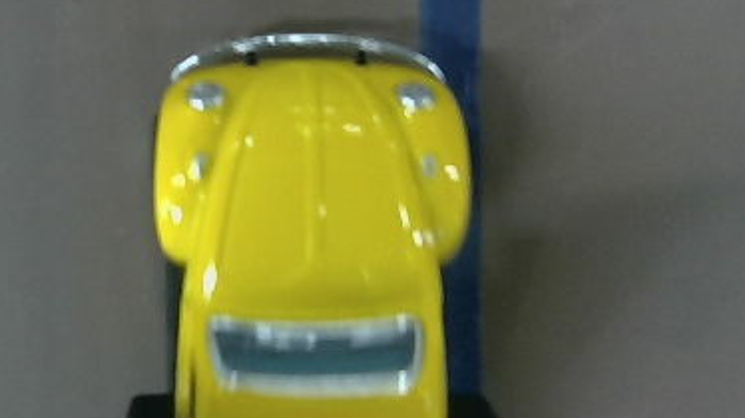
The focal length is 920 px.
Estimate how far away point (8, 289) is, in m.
0.160
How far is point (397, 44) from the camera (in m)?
0.155
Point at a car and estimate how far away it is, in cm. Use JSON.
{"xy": [313, 150], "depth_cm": 13.1}
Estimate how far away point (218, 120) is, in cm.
13.5
